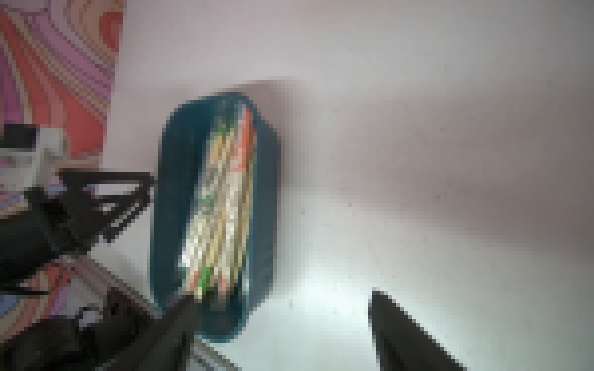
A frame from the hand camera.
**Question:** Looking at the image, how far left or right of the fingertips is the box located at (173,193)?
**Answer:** 16.9 centimeters left.

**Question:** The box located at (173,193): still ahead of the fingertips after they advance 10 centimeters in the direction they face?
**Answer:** Yep.

